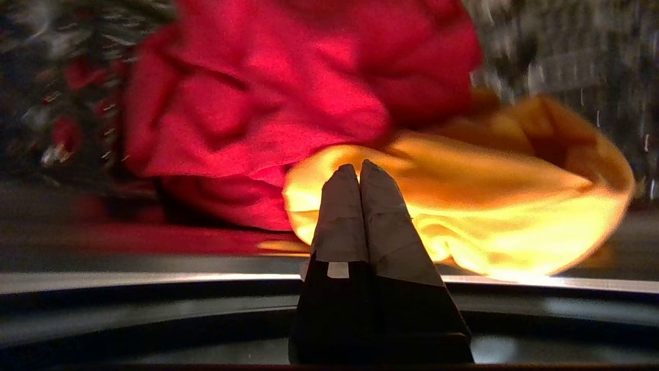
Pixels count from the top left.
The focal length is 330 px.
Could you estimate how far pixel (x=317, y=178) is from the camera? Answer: Its depth is about 0.173 meters.
